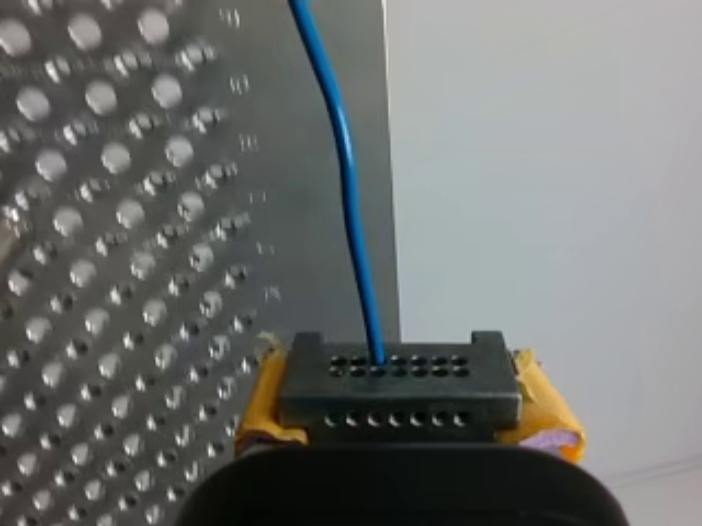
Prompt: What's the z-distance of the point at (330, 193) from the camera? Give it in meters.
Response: I'd say 0.240 meters.

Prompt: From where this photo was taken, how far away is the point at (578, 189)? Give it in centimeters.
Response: 87.6 centimeters or so.

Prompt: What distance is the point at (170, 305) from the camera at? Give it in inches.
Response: It's 9.8 inches away.

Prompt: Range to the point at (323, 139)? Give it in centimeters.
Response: Depth: 23.1 centimeters.

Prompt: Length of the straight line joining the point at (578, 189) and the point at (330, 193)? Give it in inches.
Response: The distance is about 28.0 inches.

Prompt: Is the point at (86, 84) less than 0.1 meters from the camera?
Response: Nope.

